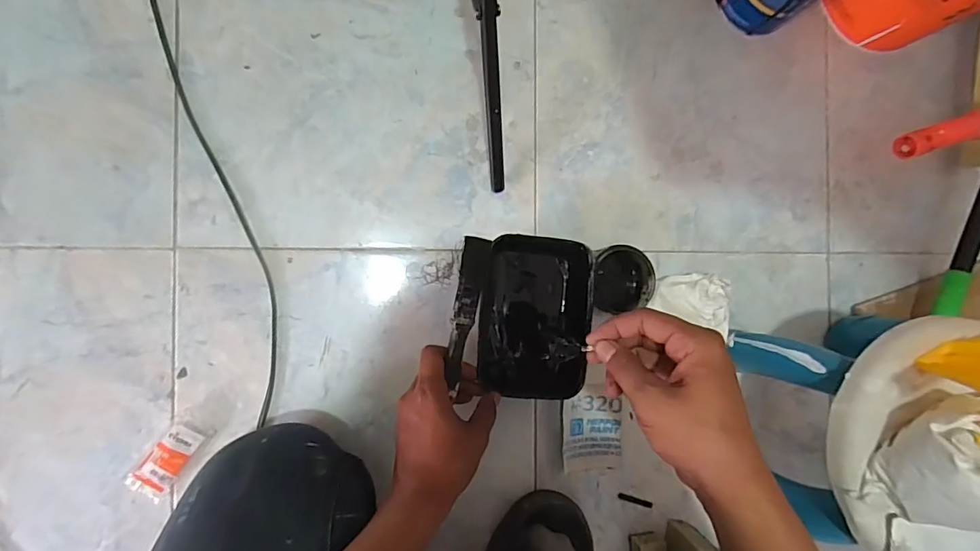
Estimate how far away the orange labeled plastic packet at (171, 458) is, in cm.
50.4
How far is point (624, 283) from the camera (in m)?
0.538
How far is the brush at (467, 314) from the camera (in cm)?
45.6
